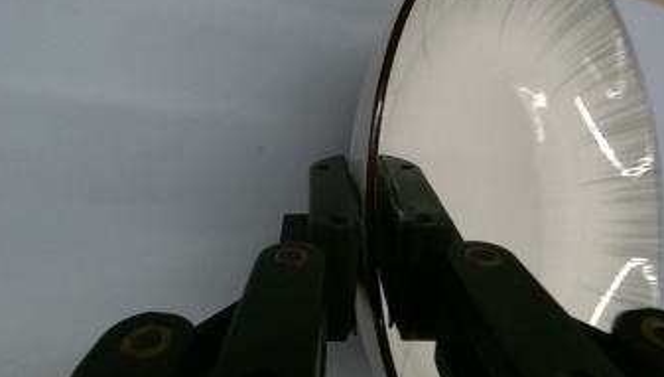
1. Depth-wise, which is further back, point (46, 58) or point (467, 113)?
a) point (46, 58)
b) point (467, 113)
b
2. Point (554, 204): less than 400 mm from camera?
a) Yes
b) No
a
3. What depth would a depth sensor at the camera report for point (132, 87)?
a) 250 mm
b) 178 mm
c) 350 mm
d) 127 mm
d
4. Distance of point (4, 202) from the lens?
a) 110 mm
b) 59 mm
a
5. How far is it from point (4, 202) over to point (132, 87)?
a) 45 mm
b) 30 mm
a
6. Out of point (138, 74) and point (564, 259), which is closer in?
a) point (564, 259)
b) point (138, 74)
b
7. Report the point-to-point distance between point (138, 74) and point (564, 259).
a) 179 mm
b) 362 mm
a
